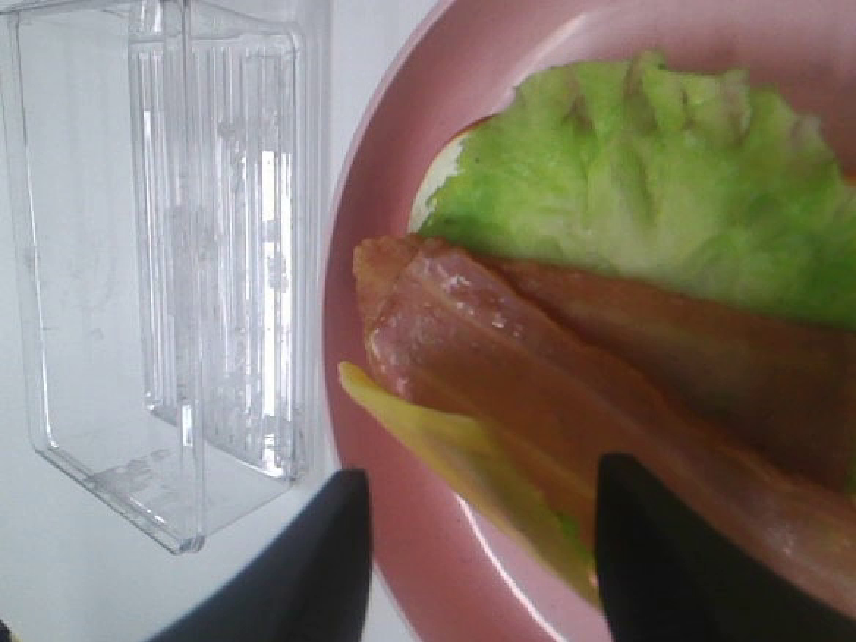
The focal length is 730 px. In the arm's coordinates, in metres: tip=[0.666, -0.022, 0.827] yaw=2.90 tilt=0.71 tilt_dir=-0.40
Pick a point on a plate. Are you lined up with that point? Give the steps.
Plate: pixel (855, 62)
Going straight down, the gripper lands at: (609, 430)
Offset right in the picture ≈ 0.030 m
Offset up in the picture ≈ 0.074 m
Picture right, in the arm's axes = (cos(yaw), sin(yaw)) = (cos(2.90), sin(2.90)) = (-0.971, 0.239)
Picture up, in the arm's axes = (-sin(yaw), cos(yaw)) = (-0.239, -0.971)
Move = offset right * picture right + offset up * picture up = 0.030 * (-0.971, 0.239) + 0.074 * (-0.239, -0.971) = (-0.047, -0.065) m
Target = tip + move = (0.666, -0.022) + (-0.047, -0.065) = (0.619, -0.087) m
Distance to move = sqrt((-0.047)^2 + (-0.065)^2) = 0.080 m
Lined up (within 0.02 m)? 0.080 >= 0.02, so no
